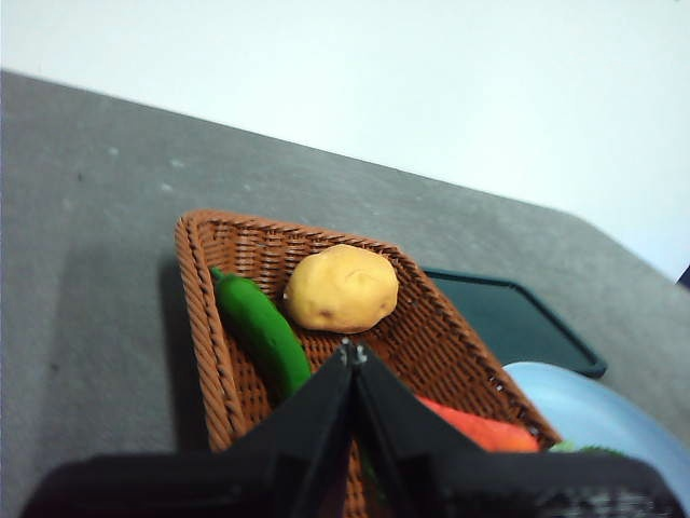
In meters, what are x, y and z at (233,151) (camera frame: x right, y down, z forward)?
(-0.162, -0.146, 0.663)

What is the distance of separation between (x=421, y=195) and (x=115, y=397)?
2.096 feet

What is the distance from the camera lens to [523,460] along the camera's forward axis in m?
0.056

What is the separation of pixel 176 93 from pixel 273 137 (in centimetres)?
15.7

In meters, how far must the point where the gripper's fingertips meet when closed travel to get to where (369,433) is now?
0.026

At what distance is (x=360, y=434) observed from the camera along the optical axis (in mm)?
110

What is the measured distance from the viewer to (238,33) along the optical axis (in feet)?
2.269

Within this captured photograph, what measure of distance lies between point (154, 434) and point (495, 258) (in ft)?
1.791

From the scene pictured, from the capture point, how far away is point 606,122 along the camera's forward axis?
1.004m

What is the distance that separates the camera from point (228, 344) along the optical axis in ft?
1.023

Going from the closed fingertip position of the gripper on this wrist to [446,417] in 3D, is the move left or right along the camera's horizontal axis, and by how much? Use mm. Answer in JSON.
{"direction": "right", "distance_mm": 48}

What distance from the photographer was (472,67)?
846mm

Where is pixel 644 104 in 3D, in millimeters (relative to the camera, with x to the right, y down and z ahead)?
(593, -317, 1003)

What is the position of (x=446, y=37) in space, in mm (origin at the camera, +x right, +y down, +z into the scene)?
(152, -362, 800)

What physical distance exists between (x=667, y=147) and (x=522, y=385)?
0.949 meters

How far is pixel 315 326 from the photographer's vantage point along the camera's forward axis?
34.0 cm

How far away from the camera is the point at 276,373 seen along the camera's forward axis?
284 millimetres

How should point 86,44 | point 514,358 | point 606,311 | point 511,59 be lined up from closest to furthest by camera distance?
point 514,358, point 86,44, point 606,311, point 511,59

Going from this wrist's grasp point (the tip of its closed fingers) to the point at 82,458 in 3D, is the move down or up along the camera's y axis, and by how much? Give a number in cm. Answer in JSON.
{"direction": "down", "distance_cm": 6.2}

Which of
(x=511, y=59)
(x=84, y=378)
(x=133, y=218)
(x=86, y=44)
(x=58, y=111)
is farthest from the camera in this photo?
(x=511, y=59)

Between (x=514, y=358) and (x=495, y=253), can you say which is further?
(x=495, y=253)

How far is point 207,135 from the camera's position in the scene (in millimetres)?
676

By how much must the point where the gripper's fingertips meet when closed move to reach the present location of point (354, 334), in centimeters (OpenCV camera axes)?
(0.0, 2.7, 25.2)

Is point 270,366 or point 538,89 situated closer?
point 270,366

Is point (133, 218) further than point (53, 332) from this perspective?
Yes

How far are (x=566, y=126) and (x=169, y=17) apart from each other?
29.48 inches

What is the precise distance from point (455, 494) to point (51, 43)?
0.749 metres
